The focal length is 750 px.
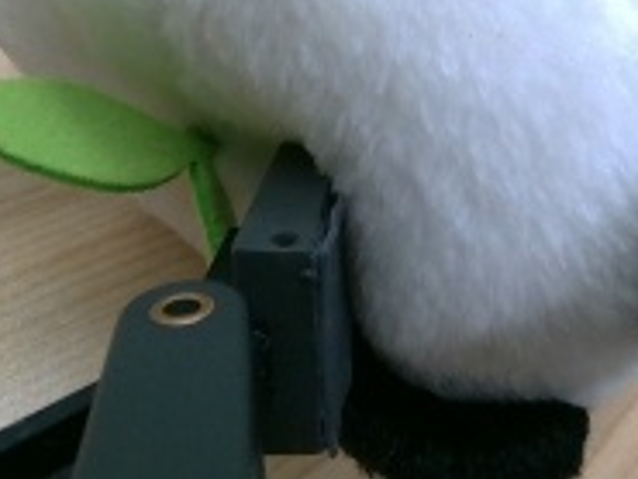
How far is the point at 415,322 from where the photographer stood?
87 millimetres

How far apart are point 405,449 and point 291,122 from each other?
41 millimetres

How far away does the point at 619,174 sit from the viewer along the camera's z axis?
81mm

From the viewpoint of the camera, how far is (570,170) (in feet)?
0.26

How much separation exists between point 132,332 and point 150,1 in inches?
1.62

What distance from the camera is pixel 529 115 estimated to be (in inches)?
3.09

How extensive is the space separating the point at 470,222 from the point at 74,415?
44mm

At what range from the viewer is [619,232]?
0.08m

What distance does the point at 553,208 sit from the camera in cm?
8.1

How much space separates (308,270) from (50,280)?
0.297 feet

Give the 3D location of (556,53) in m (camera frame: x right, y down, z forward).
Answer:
(0.026, -0.020, 0.078)

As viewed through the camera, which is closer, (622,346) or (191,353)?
(191,353)

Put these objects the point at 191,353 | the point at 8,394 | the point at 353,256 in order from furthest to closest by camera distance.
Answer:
the point at 8,394 → the point at 353,256 → the point at 191,353

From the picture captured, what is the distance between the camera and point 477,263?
8.3 cm

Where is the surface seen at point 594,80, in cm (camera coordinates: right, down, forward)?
(3.1, -1.7, 7.9)

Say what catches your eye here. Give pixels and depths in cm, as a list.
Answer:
- green felt leaf (56, 129): 9.8 cm

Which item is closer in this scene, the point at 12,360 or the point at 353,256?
the point at 353,256

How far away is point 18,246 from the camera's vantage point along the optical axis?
152 millimetres
